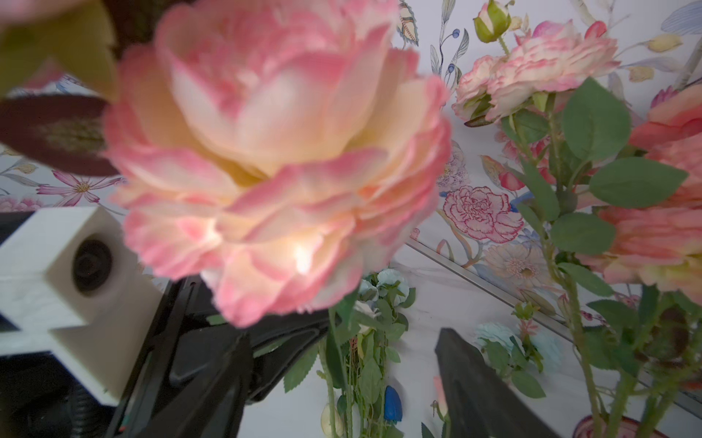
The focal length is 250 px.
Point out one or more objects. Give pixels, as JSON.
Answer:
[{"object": "bloom", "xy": [273, 152]}]

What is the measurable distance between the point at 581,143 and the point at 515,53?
0.256ft

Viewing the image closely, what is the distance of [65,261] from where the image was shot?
0.078m

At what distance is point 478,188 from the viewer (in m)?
0.486

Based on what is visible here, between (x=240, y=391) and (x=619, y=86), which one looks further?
(x=619, y=86)

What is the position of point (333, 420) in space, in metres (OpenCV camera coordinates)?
(-0.014, 0.316, 0.394)

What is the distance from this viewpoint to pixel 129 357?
0.375 ft

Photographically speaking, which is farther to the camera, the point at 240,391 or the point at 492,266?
the point at 492,266

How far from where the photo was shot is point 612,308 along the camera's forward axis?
0.595 feet

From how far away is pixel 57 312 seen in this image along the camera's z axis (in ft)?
0.257

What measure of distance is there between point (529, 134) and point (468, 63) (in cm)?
25.9

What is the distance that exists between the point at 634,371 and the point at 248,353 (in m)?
0.269

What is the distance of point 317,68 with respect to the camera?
0.042 metres

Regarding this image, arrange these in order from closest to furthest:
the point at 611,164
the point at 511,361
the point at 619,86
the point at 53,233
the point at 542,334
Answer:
the point at 53,233 → the point at 611,164 → the point at 619,86 → the point at 511,361 → the point at 542,334

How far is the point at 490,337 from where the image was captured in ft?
1.385

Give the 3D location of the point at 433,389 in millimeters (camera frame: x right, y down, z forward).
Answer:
(160, 295, 431)

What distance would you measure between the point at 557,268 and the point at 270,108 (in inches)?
9.87

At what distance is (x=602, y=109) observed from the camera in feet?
0.486
